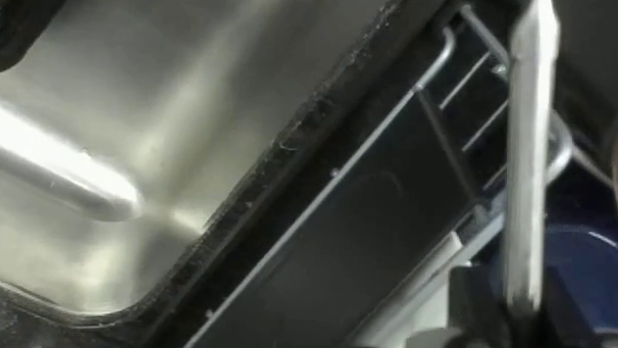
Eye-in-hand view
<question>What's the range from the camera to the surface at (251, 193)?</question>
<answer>39.9 cm</answer>
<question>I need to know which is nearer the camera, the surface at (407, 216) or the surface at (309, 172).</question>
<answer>the surface at (407, 216)</answer>
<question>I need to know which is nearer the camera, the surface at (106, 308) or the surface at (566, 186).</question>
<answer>the surface at (566, 186)</answer>
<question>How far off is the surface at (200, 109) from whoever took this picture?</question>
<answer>50.3 cm</answer>
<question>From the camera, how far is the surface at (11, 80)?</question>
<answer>50.5 cm</answer>
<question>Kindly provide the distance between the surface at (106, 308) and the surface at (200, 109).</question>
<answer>14.0 cm</answer>
